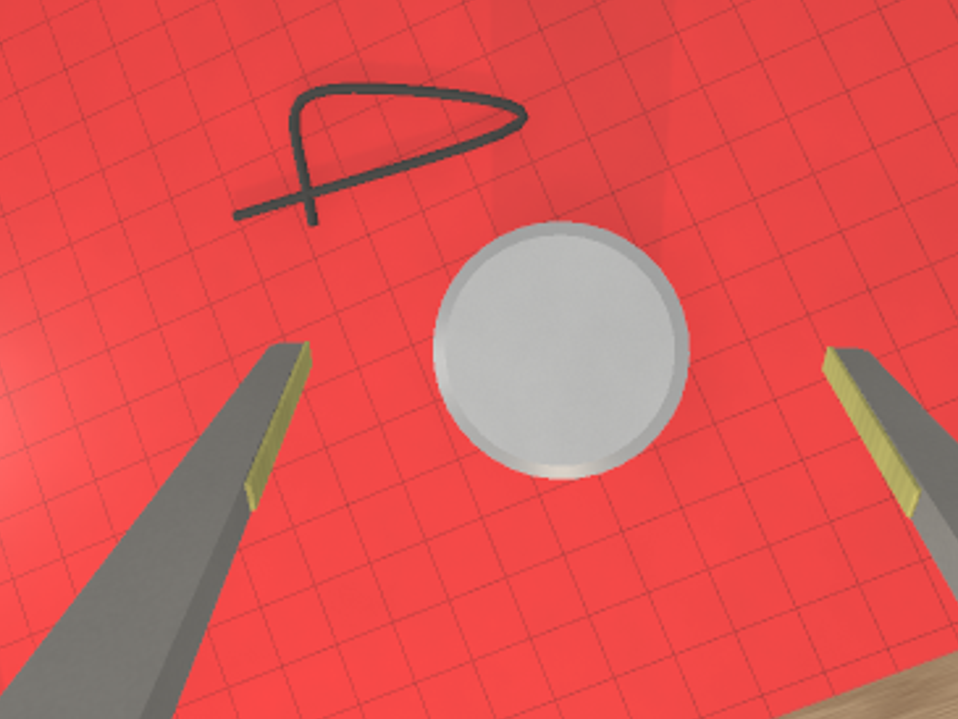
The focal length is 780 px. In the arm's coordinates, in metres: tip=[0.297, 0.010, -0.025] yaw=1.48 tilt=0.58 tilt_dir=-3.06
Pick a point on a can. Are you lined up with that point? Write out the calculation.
Can: pixel (560, 350)
Where the gripper would land: (576, 346)
Gap right in the picture: about -0.004 m
Gap up in the picture: about 0.000 m
Picture right, in the arm's axes = (cos(yaw), sin(yaw)) = (cos(1.48), sin(1.48)) = (0.091, 0.996)
Picture up, in the arm's axes = (-sin(yaw), cos(yaw)) = (-0.996, 0.091)
Move = gap right * picture right + gap up * picture up = -0.004 * (0.091, 0.996) + 0.000 * (-0.996, 0.091) = (0.000, -0.004) m
Target = tip + move = (0.297, 0.010) + (0.000, -0.004) = (0.297, 0.006) m
Distance to move = sqrt(0.000^2 + (-0.004)^2) = 0.004 m
Lined up (within 0.02 m)? 0.004 < 0.02, so yes
